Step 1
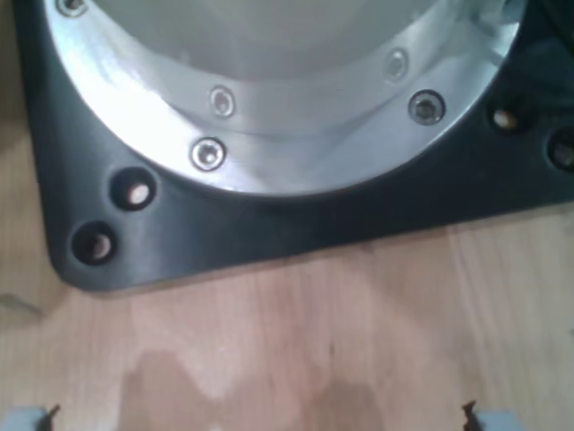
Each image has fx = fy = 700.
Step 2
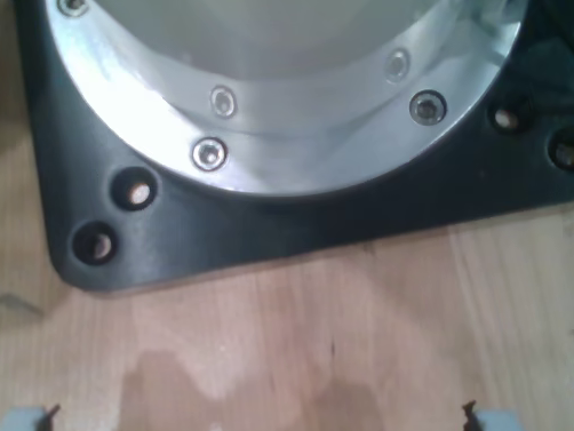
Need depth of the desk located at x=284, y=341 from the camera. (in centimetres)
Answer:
17.6 centimetres
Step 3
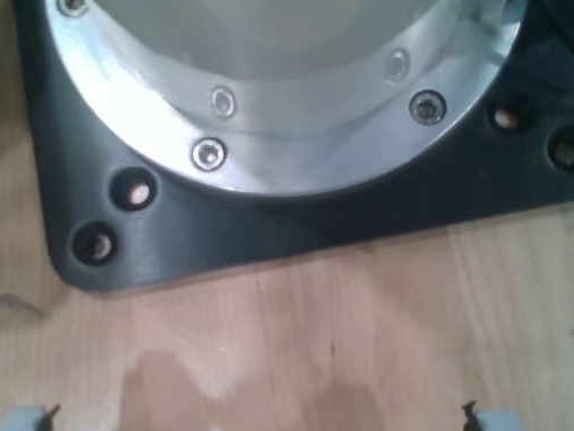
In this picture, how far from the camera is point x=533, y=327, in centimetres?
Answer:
17.2 centimetres
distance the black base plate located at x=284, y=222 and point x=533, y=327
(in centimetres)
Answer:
6.6 centimetres
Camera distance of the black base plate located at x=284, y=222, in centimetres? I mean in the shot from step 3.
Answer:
17.6 centimetres
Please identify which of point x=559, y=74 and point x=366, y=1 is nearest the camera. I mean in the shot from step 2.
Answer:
point x=366, y=1
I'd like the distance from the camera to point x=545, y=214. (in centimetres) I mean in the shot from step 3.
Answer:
17.7 centimetres
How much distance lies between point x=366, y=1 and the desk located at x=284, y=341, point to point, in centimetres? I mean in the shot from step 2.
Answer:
8.9 centimetres
